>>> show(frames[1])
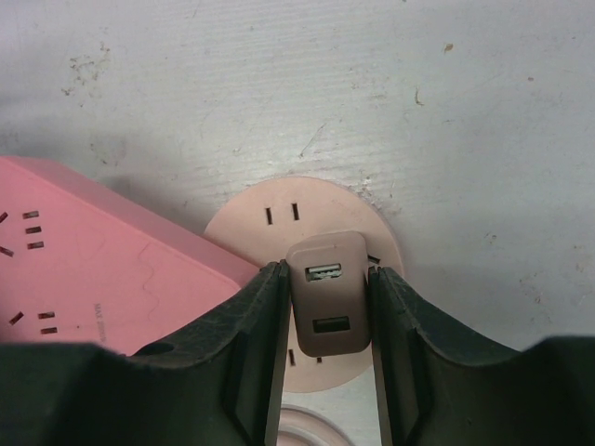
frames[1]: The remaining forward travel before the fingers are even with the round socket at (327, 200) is 2.0 inches.
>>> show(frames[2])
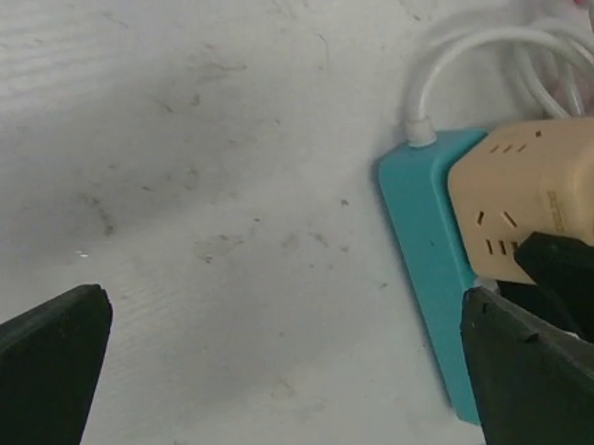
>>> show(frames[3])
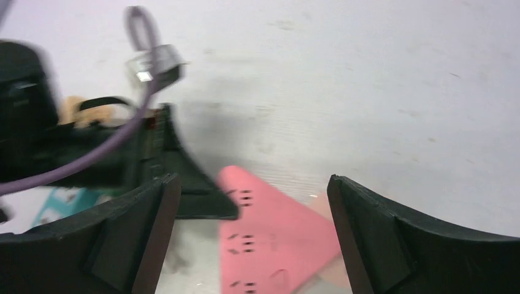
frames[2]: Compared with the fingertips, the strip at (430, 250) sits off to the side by 2.5 inches to the right.
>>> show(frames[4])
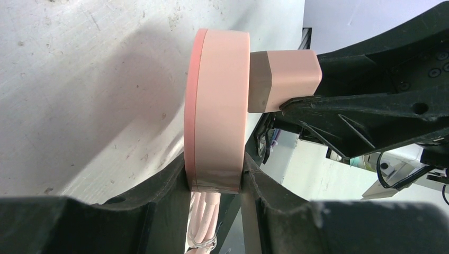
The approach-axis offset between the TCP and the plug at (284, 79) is 1.2 inches.
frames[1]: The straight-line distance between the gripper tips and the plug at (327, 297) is 0.6 inches.
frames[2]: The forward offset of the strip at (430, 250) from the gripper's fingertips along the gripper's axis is 3.5 inches.
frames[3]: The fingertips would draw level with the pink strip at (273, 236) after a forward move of 0.5 inches.
